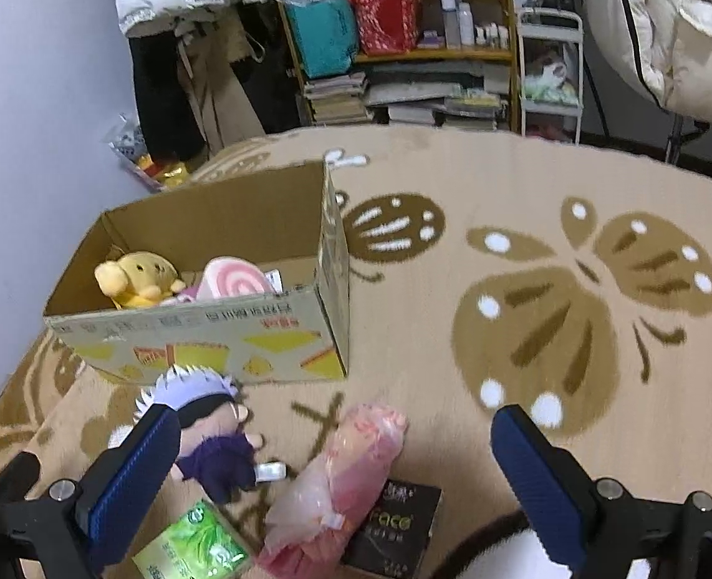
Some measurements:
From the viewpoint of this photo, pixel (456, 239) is 15.0 in away.
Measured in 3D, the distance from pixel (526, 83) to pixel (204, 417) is 45.7 in.
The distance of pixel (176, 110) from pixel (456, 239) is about 41.2 in.
